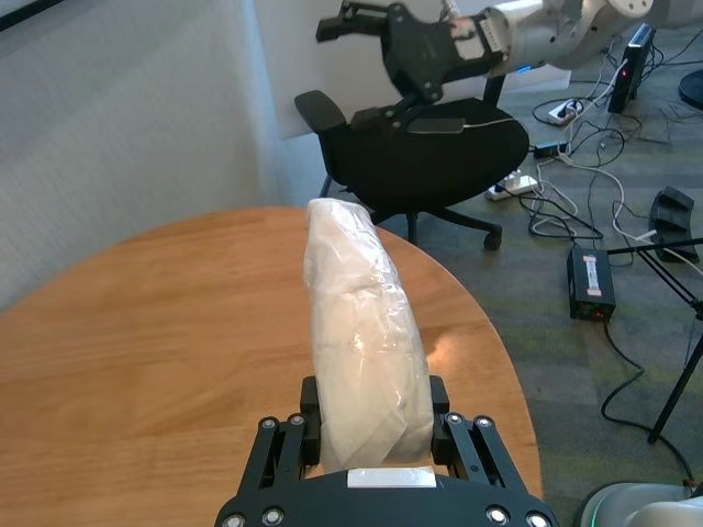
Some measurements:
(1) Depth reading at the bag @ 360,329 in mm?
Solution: Looks like 154 mm.
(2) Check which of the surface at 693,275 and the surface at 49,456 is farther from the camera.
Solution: The more distant is the surface at 693,275.
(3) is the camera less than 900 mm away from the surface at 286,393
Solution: Yes.
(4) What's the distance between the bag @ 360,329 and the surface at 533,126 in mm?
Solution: About 2180 mm apart.
